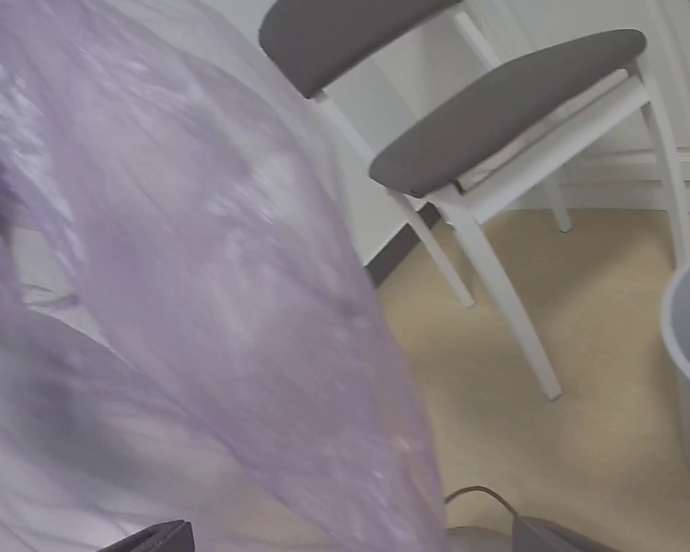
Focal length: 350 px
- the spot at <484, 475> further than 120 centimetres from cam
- nope
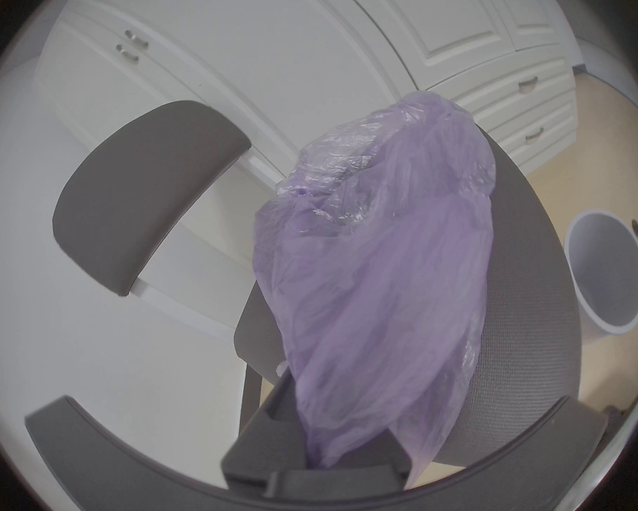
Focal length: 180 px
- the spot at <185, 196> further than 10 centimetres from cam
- yep
